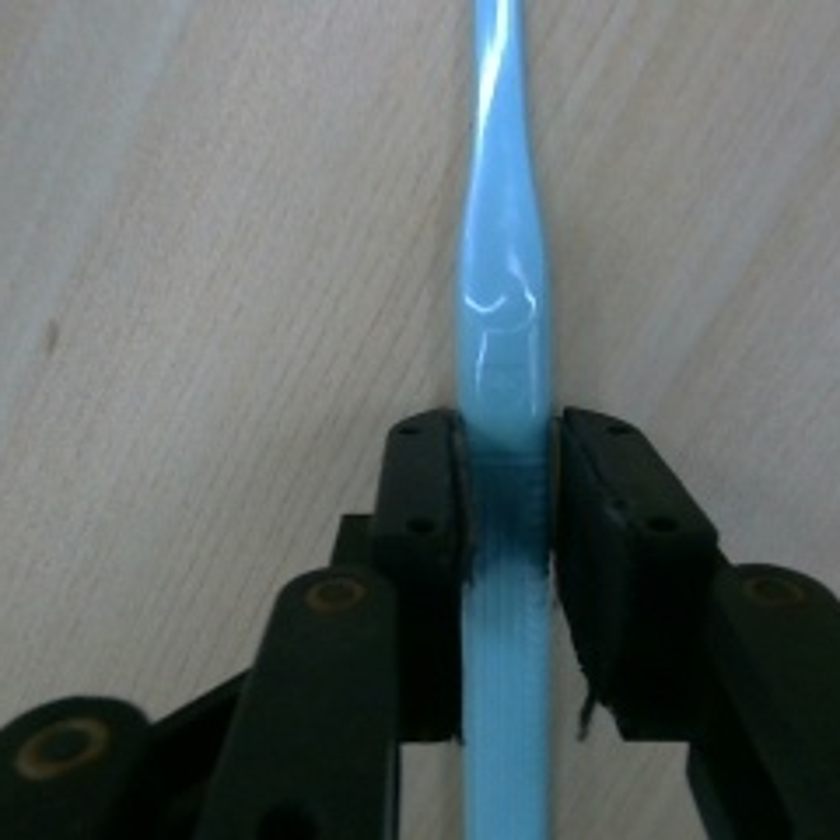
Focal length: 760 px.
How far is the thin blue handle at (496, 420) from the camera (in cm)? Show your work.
Physical size ≈ 1.0 cm
Opposite edges: (463, 420), (547, 420)
Size in pixels = 547 − 463 = 84 px
Distance from the camera = focal length × physical size ÷ size in pixels = 760 × 1.0 ÷ 84 = 9.0 cm
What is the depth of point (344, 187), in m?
0.105
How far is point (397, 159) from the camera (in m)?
0.104
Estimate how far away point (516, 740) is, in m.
0.101
